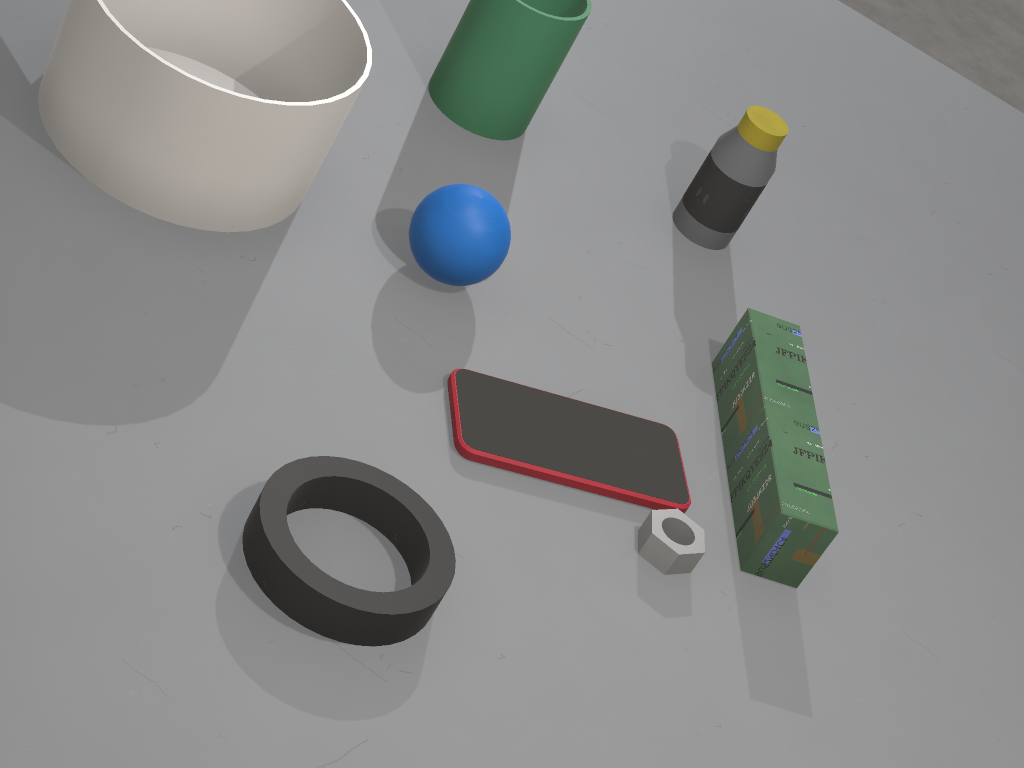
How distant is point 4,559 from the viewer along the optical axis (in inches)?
42.22

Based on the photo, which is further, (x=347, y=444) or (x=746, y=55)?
(x=746, y=55)

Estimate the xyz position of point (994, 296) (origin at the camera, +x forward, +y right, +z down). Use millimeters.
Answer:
(1653, 340, -62)

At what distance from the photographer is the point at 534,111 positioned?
1.525 m

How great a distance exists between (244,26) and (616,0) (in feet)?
1.332

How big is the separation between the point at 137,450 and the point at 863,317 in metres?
0.579

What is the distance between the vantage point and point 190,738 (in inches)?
41.05

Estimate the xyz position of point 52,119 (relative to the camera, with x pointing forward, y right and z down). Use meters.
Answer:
(1.313, -0.257, -0.148)

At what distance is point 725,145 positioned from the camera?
4.920 ft

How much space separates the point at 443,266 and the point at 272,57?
0.590ft

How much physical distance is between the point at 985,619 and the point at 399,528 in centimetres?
38.3

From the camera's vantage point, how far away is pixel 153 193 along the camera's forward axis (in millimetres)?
1295

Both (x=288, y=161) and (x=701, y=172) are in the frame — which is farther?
(x=701, y=172)

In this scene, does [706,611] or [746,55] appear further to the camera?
[746,55]

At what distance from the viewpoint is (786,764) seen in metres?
1.200

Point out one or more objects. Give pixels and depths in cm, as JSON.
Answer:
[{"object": "nut", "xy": [671, 541], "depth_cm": 126.5}]

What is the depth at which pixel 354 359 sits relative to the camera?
1.290 m

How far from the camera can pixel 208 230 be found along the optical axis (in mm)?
1317
